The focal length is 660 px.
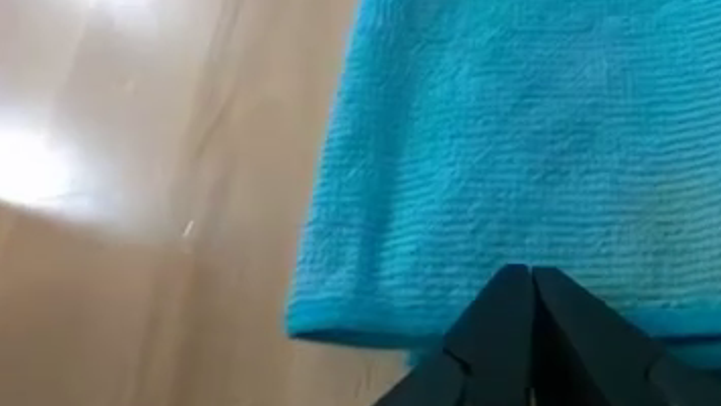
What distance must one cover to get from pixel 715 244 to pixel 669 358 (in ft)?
0.116

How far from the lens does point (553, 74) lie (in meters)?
0.120

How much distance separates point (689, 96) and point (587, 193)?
25mm

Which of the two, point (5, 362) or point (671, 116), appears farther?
point (5, 362)

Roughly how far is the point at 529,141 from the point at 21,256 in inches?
5.31

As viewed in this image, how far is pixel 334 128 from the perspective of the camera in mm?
131

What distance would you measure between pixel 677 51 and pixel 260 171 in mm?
97

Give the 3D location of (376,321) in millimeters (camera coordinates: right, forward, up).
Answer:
(3, 113, -20)

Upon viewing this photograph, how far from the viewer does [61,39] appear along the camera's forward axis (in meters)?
0.214

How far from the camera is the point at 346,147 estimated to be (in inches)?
5.02

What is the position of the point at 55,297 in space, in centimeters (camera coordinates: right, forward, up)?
(-7.1, 17.3, -2.2)

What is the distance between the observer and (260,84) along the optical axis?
0.174m

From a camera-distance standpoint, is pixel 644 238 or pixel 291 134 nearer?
pixel 644 238

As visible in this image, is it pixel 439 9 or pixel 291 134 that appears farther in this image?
pixel 291 134

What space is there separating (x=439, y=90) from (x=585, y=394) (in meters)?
0.073

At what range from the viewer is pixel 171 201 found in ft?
0.558

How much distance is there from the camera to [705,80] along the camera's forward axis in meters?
0.106

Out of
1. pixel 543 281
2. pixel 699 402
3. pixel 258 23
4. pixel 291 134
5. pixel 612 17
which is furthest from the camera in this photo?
pixel 258 23

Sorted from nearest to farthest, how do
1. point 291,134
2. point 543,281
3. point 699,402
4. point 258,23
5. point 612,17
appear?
1. point 699,402
2. point 543,281
3. point 612,17
4. point 291,134
5. point 258,23

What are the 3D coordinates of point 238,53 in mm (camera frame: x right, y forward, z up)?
(-31, 182, 40)

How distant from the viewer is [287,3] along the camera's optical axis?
0.598 feet

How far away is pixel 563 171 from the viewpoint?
11.0cm

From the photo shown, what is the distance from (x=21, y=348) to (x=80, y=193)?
0.039 metres
